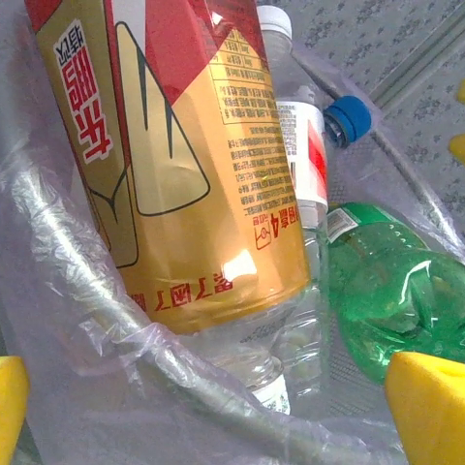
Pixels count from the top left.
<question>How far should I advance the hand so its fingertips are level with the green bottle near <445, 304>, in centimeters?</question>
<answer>The green bottle near <445, 304> is 5.8 cm ahead.</answer>
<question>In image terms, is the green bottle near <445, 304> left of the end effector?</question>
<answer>nope</answer>
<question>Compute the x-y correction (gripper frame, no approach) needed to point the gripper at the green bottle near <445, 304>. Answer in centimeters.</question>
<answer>Go 9.8 cm to the right and 2.0 cm down.</answer>
